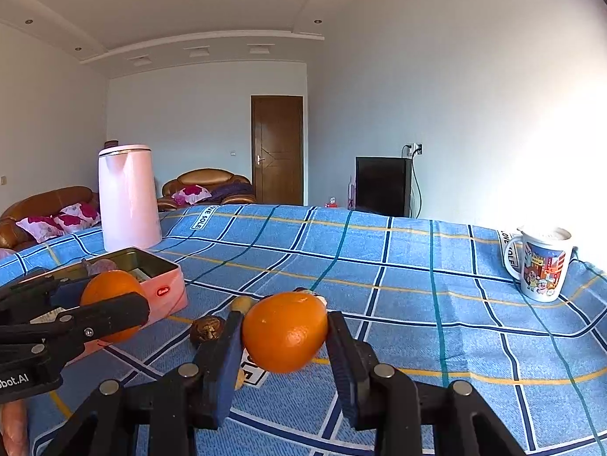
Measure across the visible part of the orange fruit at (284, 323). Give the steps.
Physical span ~ 3.4 cm
Endpoints: (284, 292), (284, 373)
Apparent span = 373 - 292 = 81 px
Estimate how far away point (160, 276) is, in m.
0.261
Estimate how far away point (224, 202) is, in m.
3.436
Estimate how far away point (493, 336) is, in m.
0.202
